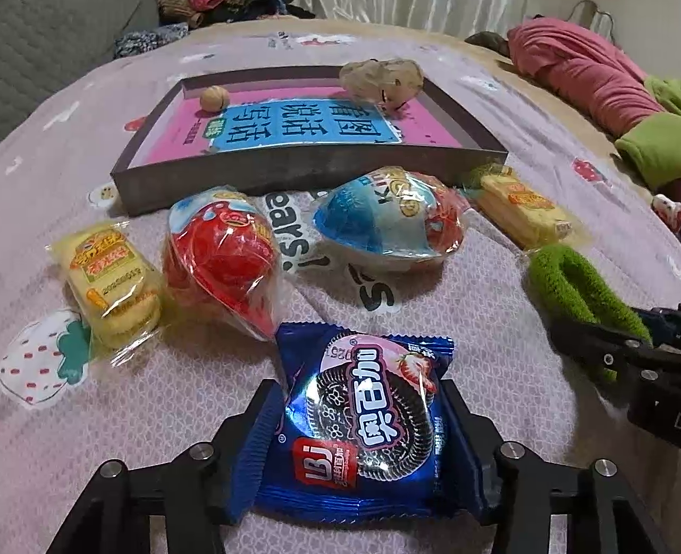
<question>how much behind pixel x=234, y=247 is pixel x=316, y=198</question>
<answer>0.103m</answer>
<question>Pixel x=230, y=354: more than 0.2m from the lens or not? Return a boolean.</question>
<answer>False</answer>
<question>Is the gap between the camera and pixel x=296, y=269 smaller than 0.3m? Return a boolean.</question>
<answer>True</answer>
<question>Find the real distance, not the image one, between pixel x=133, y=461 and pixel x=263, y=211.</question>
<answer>0.162m</answer>
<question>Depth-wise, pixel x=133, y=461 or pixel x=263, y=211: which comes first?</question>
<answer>Pixel x=133, y=461</answer>
